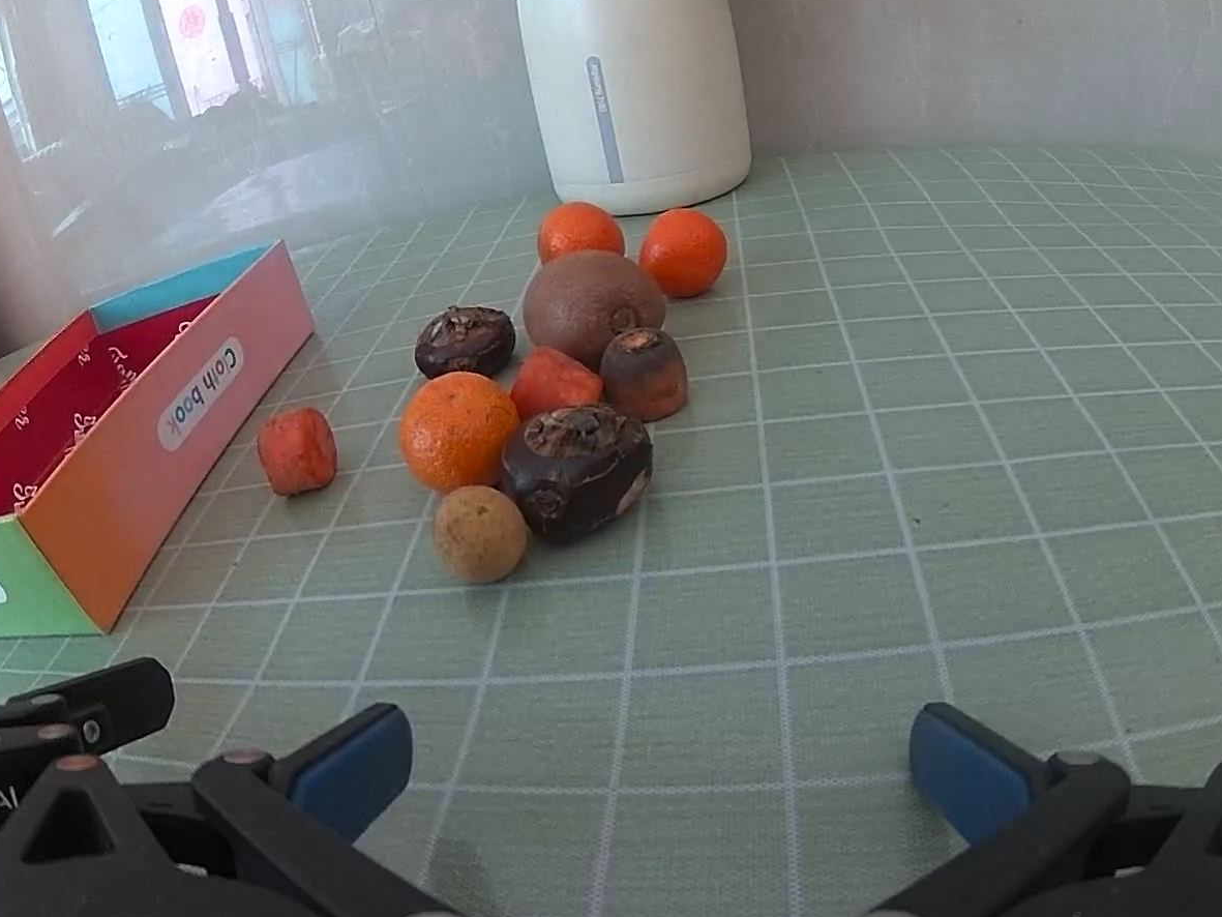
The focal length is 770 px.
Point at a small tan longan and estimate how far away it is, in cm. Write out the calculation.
Position in the image: (477, 521)
Opposite edges: (480, 486), (480, 583)
Apparent size = 583 - 486 = 97 px
Actual size: about 2.6 cm
Depth = focal length * actual size / apparent size = 770 * 2.6 / 97 = 20.6 cm
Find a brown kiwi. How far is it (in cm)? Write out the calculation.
Position in the image: (580, 301)
Opposite edges: (533, 341), (641, 270)
Apparent size = sqrt((641 - 533)^2 + (341 - 270)^2) = 129 px
Actual size: about 4.8 cm
Depth = focal length * actual size / apparent size = 770 * 4.8 / 129 = 28.7 cm
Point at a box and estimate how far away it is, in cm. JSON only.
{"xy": [35, 525], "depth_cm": 20.0}
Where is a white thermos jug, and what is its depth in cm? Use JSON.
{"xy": [627, 30], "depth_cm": 35.9}
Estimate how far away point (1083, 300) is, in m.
0.290
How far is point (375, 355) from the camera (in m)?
0.355
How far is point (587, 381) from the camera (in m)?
0.256
